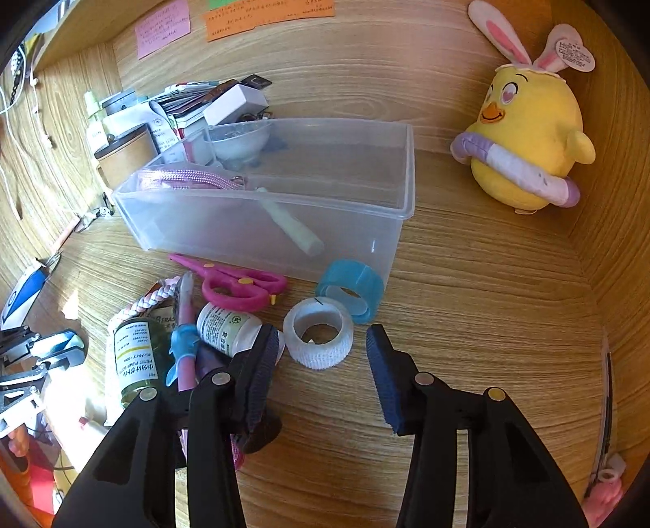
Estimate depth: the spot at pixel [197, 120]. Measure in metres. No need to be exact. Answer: Looks like 0.29 m.
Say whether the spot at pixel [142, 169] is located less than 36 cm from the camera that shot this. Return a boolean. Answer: True
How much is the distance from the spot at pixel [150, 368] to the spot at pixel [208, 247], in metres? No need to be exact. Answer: Estimated: 0.12 m.
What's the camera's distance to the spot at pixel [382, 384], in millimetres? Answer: I'd say 81 mm.
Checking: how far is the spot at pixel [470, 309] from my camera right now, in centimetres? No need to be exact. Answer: Estimated at 16 cm.
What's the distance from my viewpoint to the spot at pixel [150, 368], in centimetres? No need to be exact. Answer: The spot at pixel [150, 368] sits about 11 cm away.
